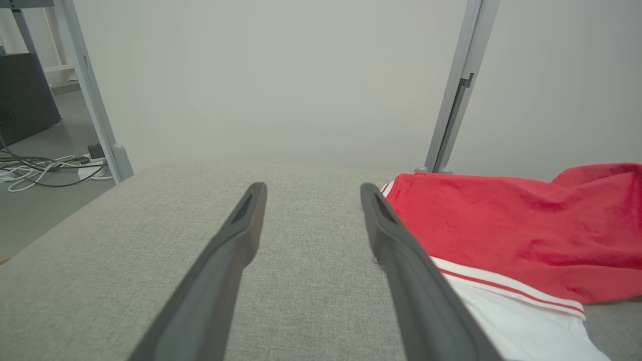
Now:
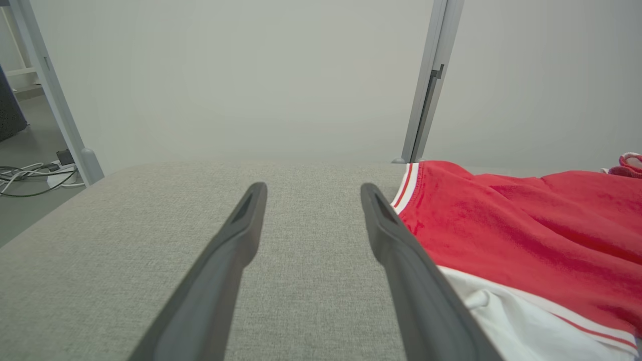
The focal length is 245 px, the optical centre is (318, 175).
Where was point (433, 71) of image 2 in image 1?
[462, 80]
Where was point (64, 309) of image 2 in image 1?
[105, 299]
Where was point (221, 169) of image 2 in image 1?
[250, 170]
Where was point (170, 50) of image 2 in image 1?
[202, 53]
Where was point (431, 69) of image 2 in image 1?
[460, 77]
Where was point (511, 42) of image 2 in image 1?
[545, 51]
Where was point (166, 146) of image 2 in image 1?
[193, 144]
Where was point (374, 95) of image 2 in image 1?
[400, 100]
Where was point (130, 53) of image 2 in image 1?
[164, 55]
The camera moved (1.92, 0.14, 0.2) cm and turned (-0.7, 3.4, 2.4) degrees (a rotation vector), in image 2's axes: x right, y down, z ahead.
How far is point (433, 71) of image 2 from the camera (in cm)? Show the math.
Same point in image 1: (462, 80)
Lens distortion: small
Corrected for the turn = (462, 80) rotated by (0.7, -3.4, -2.4) degrees = (440, 74)
Shift in x = 440 − 433 = 7 px, too small to triangulate
Depth by eye ≈ 60.9 cm
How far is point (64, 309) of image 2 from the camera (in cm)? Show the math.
Same point in image 1: (105, 299)
Lens distortion: too large to triangulate
Depth by eye ≈ 18.5 cm
